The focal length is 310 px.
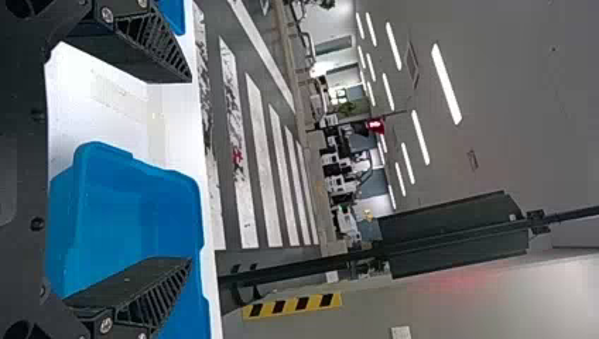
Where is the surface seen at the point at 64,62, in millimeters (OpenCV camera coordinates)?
(-332, -146, 420)

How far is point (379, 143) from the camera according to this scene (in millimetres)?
8588

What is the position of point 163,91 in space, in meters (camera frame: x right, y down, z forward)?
(-0.295, -0.161, 0.638)

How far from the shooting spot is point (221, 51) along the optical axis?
3.269 m

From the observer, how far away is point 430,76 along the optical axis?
203.08 inches

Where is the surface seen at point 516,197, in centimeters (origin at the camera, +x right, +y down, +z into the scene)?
(224.9, 30.8, 322.8)

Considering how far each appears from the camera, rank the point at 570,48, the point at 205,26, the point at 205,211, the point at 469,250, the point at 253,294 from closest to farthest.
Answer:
the point at 205,211 < the point at 469,250 < the point at 570,48 < the point at 253,294 < the point at 205,26

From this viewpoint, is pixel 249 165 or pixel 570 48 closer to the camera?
pixel 570 48

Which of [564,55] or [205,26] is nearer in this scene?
[564,55]

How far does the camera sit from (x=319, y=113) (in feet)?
26.242

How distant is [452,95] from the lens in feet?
14.131

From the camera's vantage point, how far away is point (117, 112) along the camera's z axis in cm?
49.8

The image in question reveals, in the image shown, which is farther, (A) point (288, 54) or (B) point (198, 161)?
(A) point (288, 54)

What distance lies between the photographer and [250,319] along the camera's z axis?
238.0cm

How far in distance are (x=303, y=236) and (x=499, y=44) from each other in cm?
375.5

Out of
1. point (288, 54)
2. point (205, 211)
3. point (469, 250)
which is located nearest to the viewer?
point (205, 211)

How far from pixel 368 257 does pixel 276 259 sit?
214.0 cm

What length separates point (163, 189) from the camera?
51.1 centimetres

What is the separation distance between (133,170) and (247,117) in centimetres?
334.5

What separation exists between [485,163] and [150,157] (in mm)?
4143

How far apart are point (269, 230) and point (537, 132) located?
109.86 inches

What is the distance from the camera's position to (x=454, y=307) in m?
2.104

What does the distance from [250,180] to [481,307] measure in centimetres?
230.0
